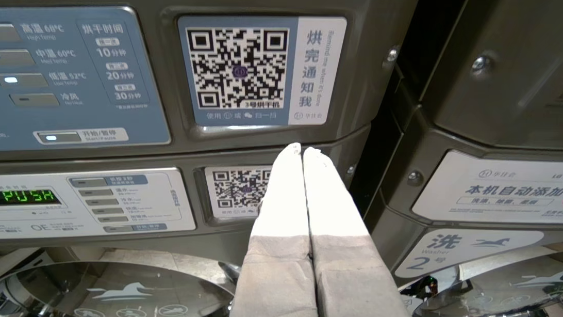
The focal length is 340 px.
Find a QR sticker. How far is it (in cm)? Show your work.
Location: (237, 54)
Edges: (192, 68), (286, 68)
Size in pixels = 286 − 192 = 94 px
Physical size ≈ 6.1 cm
Distance from the camera = focal length × physical size ÷ size in pixels = 340 × 6.1 ÷ 94 = 22.1 cm
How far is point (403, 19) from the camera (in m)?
0.225
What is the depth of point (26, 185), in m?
0.285
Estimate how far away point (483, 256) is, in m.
0.446
